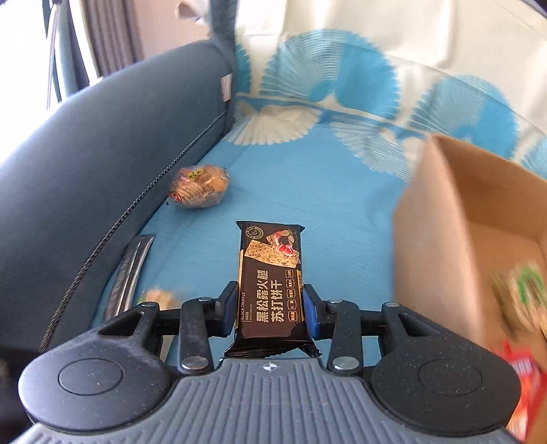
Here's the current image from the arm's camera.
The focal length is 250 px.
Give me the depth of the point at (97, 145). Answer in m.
Close to 0.22 metres.
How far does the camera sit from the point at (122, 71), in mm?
I'd estimate 294 millimetres.
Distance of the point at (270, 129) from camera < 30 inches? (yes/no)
yes
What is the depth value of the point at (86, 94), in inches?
Estimated at 9 inches.
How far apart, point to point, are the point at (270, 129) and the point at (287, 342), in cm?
They're about 41 centimetres apart.
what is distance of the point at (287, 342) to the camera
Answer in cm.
12 centimetres or so.
